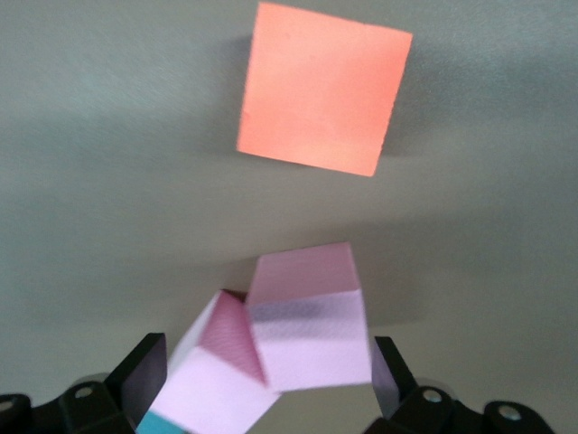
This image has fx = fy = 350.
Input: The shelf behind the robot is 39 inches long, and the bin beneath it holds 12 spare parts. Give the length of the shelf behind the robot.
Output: 39 inches
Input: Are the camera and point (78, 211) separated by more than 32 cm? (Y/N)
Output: N
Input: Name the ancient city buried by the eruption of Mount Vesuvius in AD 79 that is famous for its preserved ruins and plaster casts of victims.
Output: Pompeii
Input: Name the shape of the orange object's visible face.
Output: Roughly square
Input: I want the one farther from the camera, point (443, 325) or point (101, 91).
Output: Comparing how far point (443, 325) and point (101, 91) are from the camera, the farther is point (443, 325).
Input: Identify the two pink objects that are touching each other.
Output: They are pink toy blocks.
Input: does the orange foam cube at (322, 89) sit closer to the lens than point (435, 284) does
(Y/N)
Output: Y
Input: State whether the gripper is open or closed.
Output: The gripper is open.
